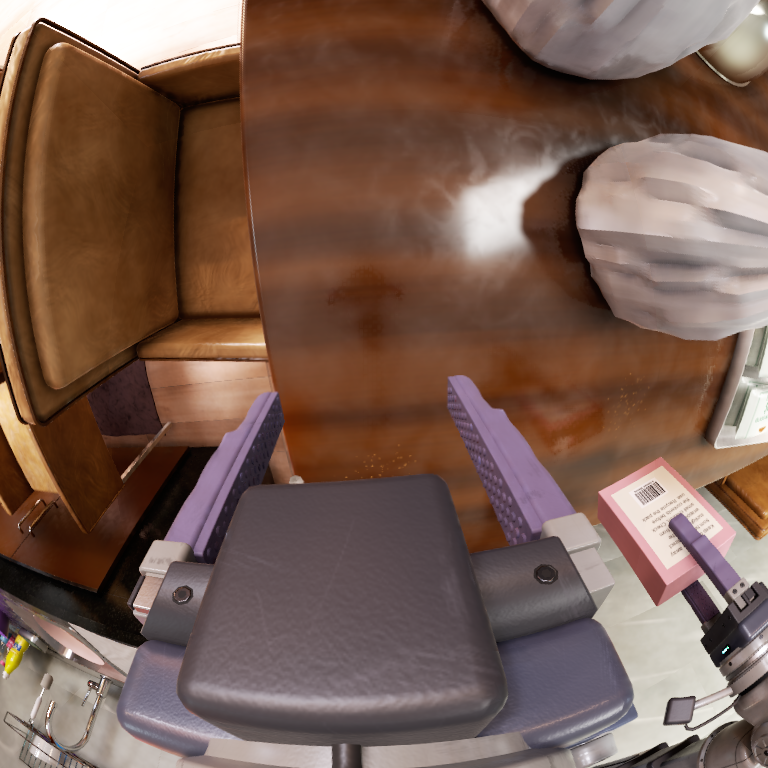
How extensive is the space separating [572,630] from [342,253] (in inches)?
11.46

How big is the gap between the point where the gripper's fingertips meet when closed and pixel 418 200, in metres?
0.193

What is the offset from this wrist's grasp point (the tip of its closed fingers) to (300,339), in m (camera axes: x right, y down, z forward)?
(-0.066, -0.048, 0.141)

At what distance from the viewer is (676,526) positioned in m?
0.226

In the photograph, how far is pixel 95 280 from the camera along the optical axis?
0.318m

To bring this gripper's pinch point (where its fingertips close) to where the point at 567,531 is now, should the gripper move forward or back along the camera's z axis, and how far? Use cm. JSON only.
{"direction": "back", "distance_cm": 9.9}

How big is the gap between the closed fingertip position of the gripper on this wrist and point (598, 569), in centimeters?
12.7

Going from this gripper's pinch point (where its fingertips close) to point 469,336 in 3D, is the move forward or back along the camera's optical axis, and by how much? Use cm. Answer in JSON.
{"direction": "forward", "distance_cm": 14.8}

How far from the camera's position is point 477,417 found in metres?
0.127

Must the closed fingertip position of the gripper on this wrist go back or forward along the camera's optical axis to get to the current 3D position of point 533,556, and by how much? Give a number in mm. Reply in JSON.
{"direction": "back", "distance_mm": 112}

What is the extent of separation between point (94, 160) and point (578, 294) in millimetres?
575

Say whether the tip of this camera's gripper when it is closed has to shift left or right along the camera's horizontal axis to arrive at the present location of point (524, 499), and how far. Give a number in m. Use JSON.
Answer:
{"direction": "right", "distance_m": 0.047}

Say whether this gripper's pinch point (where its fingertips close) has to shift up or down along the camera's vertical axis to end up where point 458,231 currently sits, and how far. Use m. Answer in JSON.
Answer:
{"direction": "up", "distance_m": 0.139}

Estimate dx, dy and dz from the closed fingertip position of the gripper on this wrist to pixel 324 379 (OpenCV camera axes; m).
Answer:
(-0.046, -0.012, 0.158)

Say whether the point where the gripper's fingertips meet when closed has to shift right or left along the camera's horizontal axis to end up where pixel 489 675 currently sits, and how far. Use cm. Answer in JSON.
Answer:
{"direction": "right", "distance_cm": 1.9}

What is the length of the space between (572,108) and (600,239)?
14.7 cm

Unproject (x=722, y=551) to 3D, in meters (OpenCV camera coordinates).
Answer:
(0.323, 0.160, 0.194)

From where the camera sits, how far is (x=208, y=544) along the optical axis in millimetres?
77

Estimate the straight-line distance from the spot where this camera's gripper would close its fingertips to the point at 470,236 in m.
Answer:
0.196

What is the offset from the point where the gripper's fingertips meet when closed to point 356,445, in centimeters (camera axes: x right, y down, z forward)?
(-1.9, 5.6, 18.8)
